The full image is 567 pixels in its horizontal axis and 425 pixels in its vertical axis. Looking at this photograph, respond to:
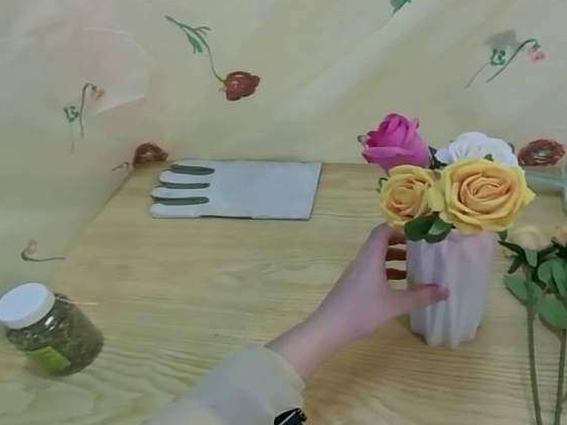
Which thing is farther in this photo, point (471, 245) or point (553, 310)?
point (553, 310)

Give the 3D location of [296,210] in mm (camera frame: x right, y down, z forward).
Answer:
(20, -4, 699)

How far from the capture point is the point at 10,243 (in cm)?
62.8

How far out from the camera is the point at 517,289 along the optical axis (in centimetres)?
53.3

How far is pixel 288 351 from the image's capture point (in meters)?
0.419

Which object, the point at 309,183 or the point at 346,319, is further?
the point at 309,183

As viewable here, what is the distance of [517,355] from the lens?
49.2 centimetres

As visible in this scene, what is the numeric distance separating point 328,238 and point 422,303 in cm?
24.8

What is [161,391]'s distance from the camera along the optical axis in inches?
21.92

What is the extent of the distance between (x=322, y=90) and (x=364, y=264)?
0.324 meters

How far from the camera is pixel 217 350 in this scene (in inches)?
22.68

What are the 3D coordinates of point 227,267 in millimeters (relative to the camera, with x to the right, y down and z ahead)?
(-69, 77, 656)

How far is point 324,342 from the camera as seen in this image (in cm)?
41.9

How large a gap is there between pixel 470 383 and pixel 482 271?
148 mm

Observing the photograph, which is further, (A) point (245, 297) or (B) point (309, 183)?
(B) point (309, 183)

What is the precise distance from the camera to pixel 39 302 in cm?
53.7

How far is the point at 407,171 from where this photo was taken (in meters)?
0.343

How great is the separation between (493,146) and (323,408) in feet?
1.086

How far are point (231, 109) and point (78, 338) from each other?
1.218 ft

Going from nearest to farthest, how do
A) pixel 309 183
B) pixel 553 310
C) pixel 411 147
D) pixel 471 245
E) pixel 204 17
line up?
pixel 411 147 → pixel 471 245 → pixel 553 310 → pixel 204 17 → pixel 309 183

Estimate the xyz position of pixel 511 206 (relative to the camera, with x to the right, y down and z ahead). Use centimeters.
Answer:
(13.9, -0.3, 27.7)

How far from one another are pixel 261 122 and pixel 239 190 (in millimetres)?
120

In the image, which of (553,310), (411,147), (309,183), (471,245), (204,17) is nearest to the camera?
(411,147)
